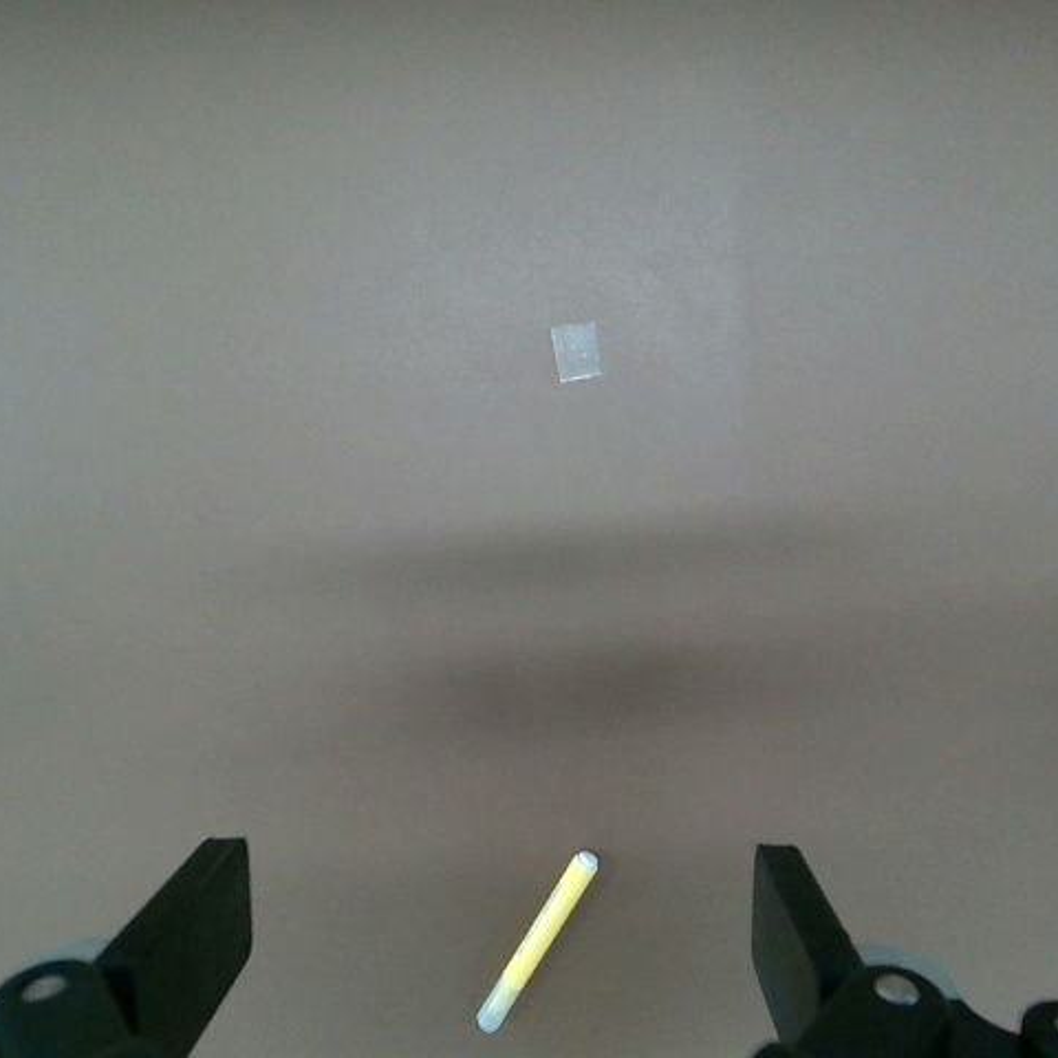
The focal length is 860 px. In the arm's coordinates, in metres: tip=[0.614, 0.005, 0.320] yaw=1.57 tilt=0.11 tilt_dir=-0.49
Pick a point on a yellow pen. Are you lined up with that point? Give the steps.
Yellow pen: at (583, 869)
Spot straight below the gripper: (568, 544)
Error right in the picture ≈ 0.006 m
Error up in the picture ≈ -0.195 m
Picture right, in the arm's axes = (cos(yaw), sin(yaw)) = (cos(1.57), sin(1.57)) = (0.001, 1.000)
Picture up, in the arm's axes = (-sin(yaw), cos(yaw)) = (-1.000, 0.001)
Move = error right × picture right + error up × picture up = 0.006 × (0.001, 1.000) + (-0.195) × (-1.000, 0.001) = (0.195, 0.006) m
New position = tip + move = (0.614, 0.005) + (0.195, 0.006) = (0.809, 0.011) m
Length of the move = √(0.195² + 0.006²) = 0.195 m
Lined up (within 0.02 m)? 0.195 ≥ 0.02, so no
